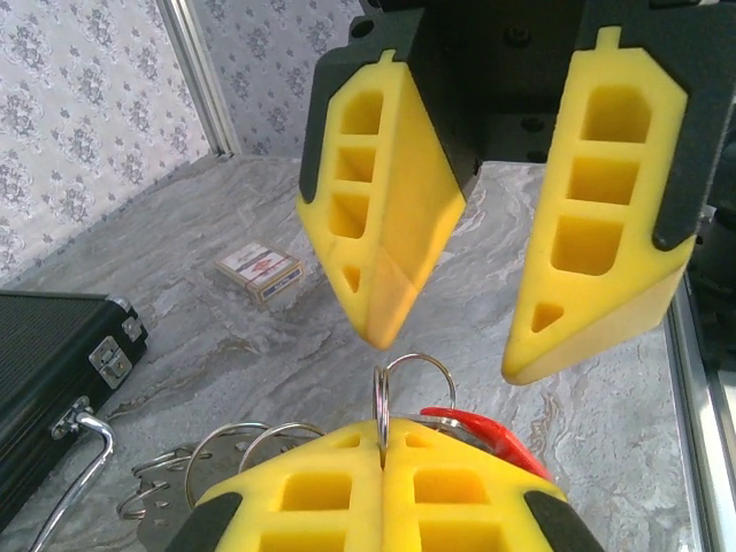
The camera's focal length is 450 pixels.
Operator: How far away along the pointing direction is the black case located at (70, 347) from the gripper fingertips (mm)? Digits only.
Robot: 216
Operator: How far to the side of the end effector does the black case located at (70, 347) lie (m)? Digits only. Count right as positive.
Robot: -0.238
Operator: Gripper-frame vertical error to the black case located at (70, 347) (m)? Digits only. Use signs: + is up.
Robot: -0.127
